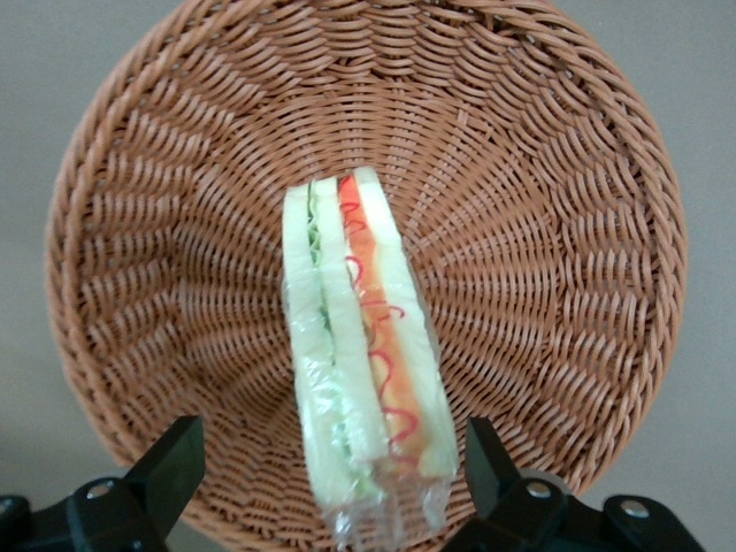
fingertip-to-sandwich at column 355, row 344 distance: 1.2 inches.
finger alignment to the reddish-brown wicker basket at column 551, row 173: Right: 4.2 inches; up: 3.8 inches.
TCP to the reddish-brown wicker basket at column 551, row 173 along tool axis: 3.2 inches.
